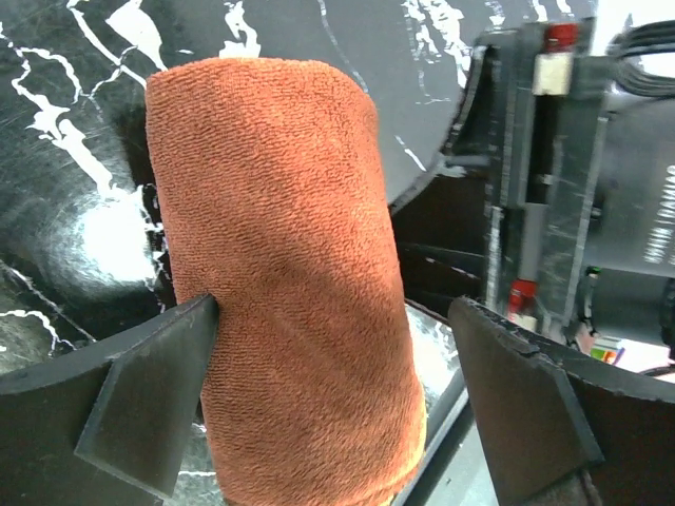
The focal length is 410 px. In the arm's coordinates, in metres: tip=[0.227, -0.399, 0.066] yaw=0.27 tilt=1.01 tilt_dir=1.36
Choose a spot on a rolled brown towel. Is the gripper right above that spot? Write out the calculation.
Rolled brown towel: at (285, 264)
Going straight down, the gripper lands at: (333, 310)
Offset right in the picture ≈ -0.023 m
Offset up in the picture ≈ 0.017 m
Picture right, in the arm's axes = (cos(yaw), sin(yaw)) = (cos(0.27), sin(0.27)) = (0.964, 0.267)
Picture up, in the arm's axes = (-sin(yaw), cos(yaw)) = (-0.267, 0.964)
Move = offset right × picture right + offset up × picture up = -0.023 × (0.964, 0.267) + 0.017 × (-0.267, 0.964) = (-0.027, 0.010) m
Target = tip + move = (0.227, -0.399) + (-0.027, 0.010) = (0.200, -0.389) m
Length of the move = √((-0.027)² + 0.010²) = 0.029 m
Lined up (within 0.02 m)? 0.029 ≥ 0.02, so no
